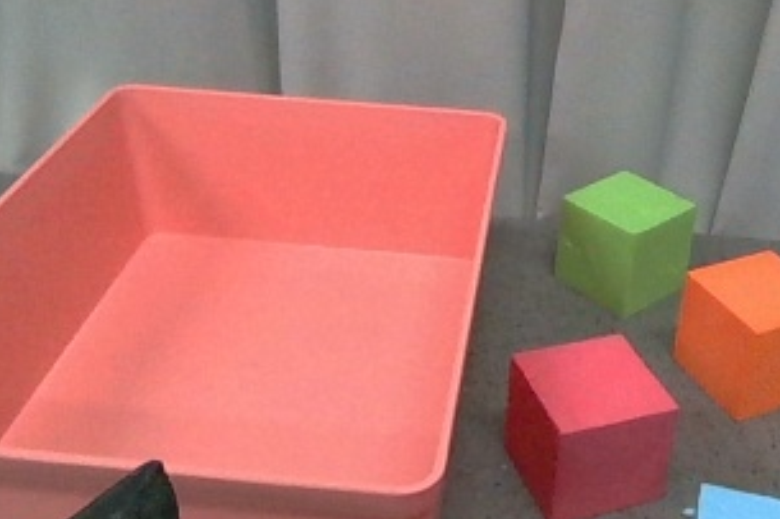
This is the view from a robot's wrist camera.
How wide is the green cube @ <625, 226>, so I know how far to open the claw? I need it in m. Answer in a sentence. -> For the green cube @ <625, 226>, the width is 0.081 m.
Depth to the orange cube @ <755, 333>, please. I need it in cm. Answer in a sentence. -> Looking through the camera, the orange cube @ <755, 333> is about 52.7 cm away.
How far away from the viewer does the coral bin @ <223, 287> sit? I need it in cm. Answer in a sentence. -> The coral bin @ <223, 287> lies at roughly 63.8 cm from the camera.
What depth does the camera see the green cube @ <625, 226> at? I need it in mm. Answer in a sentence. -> The green cube @ <625, 226> sits 618 mm from the camera.
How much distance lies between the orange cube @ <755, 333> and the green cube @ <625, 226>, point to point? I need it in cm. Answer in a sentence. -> The Euclidean distance from the orange cube @ <755, 333> to the green cube @ <625, 226> measures 12.4 cm.
